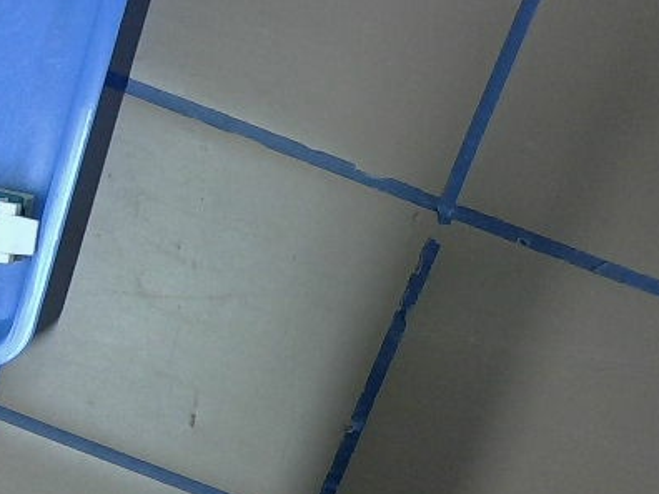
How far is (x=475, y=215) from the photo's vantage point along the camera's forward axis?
19.50 inches

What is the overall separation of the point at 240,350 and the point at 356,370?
3.06 inches

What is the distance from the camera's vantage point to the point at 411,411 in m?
0.513

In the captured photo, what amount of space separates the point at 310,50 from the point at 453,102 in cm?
9.4

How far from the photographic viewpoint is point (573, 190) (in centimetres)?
49.4

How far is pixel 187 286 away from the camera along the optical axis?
500 mm

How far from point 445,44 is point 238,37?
12.7 cm

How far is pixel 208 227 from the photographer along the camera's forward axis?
0.494 meters

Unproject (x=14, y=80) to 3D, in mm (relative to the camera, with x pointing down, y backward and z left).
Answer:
(-106, -478, 200)

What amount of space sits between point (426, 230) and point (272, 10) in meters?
0.168

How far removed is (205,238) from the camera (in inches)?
19.51

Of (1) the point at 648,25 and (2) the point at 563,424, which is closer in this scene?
(1) the point at 648,25

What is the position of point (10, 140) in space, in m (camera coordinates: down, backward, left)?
(-0.068, -0.483, 0.204)

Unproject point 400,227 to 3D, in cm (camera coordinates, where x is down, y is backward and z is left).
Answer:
(-1.3, -49.6, -4.5)

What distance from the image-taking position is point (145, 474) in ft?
1.699

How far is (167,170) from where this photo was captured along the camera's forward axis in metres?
0.489

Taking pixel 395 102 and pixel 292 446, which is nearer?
pixel 395 102

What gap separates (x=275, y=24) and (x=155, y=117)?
0.311 ft

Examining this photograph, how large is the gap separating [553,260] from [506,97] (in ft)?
0.350

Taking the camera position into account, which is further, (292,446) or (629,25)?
(292,446)

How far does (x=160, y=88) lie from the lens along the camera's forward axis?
1.581ft
